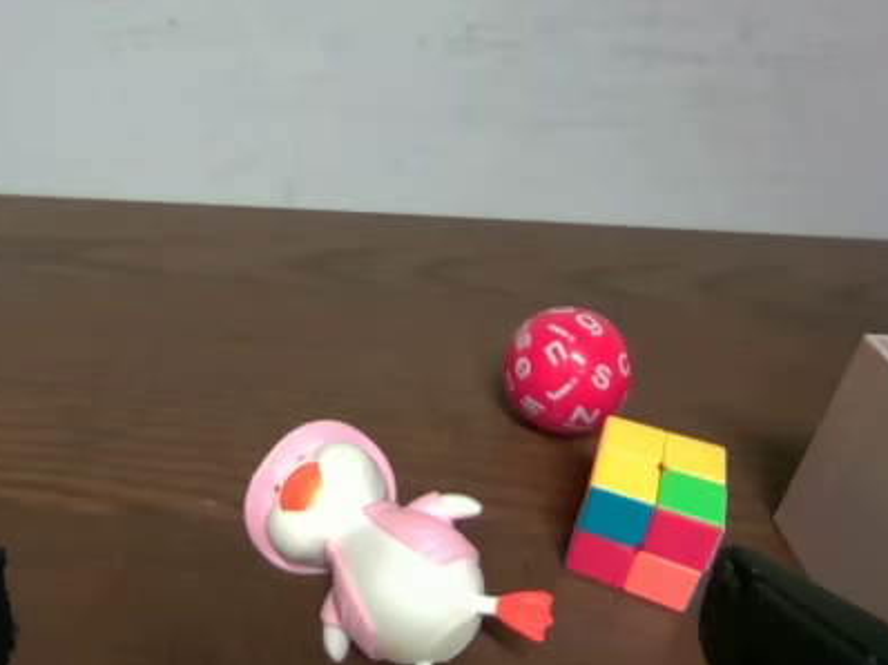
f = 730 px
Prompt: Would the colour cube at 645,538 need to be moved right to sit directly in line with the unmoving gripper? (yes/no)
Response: No

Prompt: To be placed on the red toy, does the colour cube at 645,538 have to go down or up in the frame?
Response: Up

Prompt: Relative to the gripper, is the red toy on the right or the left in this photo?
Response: Right

